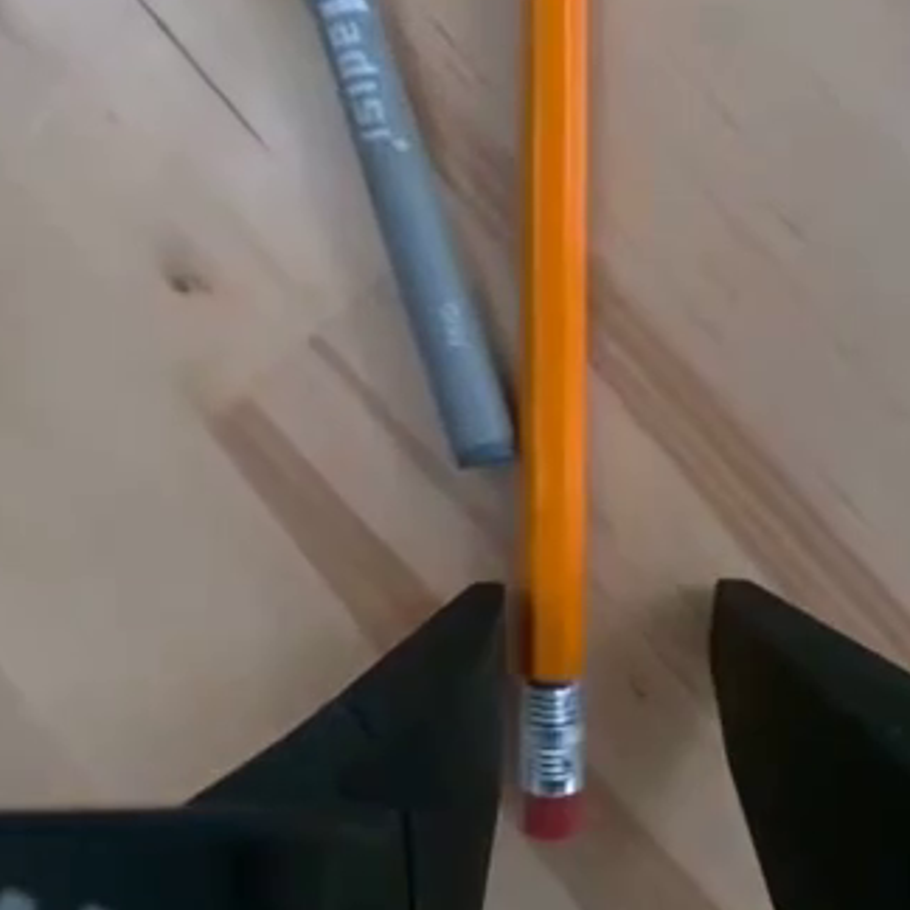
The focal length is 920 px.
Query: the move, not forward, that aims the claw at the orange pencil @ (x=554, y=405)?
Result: left by 0.009 m; up by 0.025 m
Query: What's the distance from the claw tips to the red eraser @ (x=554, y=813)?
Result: about 0.025 m
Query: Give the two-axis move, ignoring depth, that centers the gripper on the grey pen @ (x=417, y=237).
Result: left by 0.025 m; up by 0.042 m
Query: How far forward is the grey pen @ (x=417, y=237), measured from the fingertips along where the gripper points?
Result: about 0.015 m
